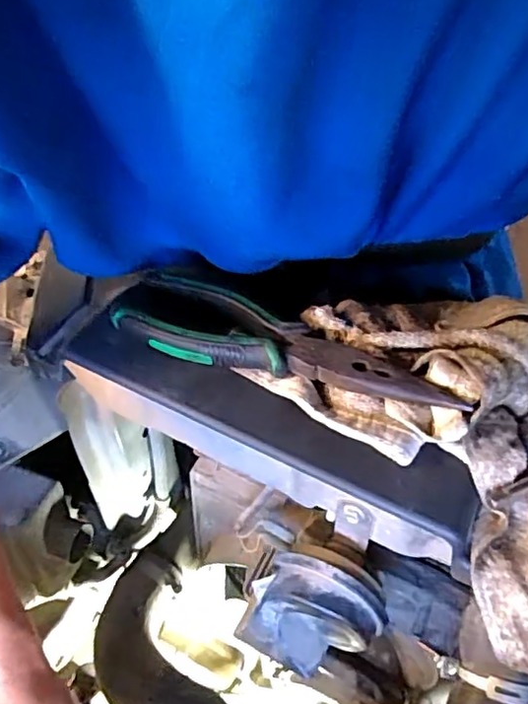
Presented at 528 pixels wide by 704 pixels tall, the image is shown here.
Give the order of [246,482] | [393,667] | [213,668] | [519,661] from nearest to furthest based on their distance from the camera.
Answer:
[519,661]
[246,482]
[393,667]
[213,668]

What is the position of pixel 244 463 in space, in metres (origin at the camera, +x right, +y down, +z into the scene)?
(-0.013, 0.073, 0.396)

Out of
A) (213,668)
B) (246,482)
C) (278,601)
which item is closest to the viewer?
(278,601)

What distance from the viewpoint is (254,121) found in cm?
21.6

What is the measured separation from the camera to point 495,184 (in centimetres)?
30.0

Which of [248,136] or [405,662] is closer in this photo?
[248,136]

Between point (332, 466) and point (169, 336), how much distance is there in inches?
4.34

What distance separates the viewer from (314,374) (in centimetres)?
30.6

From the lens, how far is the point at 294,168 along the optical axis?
249mm

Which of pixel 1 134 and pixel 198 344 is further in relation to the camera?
pixel 198 344

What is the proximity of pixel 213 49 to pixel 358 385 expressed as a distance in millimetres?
165

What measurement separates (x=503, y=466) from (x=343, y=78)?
0.190 m

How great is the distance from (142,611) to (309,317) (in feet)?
1.245

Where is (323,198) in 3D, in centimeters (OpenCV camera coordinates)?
(2.7, -7.0, 27.4)

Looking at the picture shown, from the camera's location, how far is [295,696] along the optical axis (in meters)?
0.734

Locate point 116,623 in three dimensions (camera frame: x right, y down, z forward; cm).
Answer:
(-13.5, 25.0, 55.8)

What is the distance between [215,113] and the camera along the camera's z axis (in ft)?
0.727

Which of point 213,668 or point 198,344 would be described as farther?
point 213,668

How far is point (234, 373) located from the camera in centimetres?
32.8

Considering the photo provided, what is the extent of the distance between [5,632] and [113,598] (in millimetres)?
314

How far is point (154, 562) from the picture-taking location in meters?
0.603

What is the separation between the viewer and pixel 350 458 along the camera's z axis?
30.0cm
